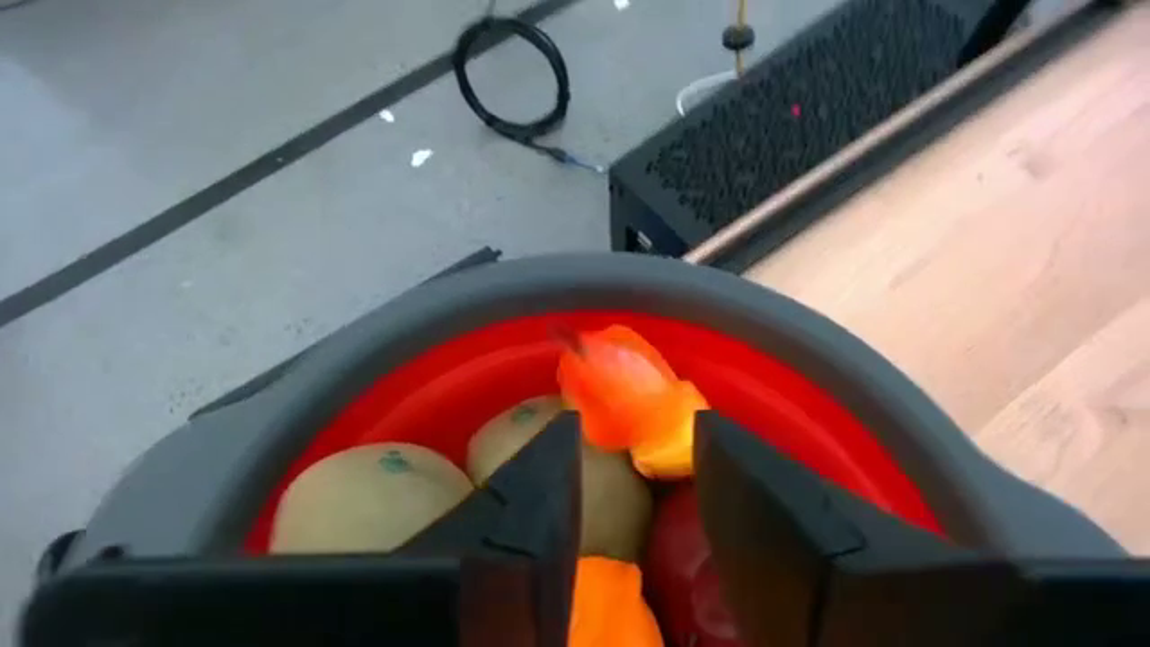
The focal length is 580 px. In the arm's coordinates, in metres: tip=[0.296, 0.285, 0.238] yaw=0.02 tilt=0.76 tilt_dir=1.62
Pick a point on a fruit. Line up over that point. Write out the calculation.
Fruit: pixel (389, 495)
Where the gripper would land: (624, 473)
Offset right in the image ≈ -0.055 m
Offset up in the image ≈ -0.008 m
Image right, in the arm's axes = (cos(yaw), sin(yaw)) = (cos(0.02), sin(0.02)) = (1.000, 0.020)
Image up, in the arm's axes = (-sin(yaw), cos(yaw)) = (-0.020, 1.000)
Move = offset right × image right + offset up × image up = -0.055 × (1.000, 0.020) + (-0.008) × (-0.020, 1.000) = (-0.055, -0.009) m
Target = tip + move = (0.296, 0.285) + (-0.055, -0.009) = (0.241, 0.276) m
Length of the move = √((-0.055)² + (-0.009)²) = 0.056 m
Already lined up (within 0.02 m)? 0.056 ≥ 0.02, so no
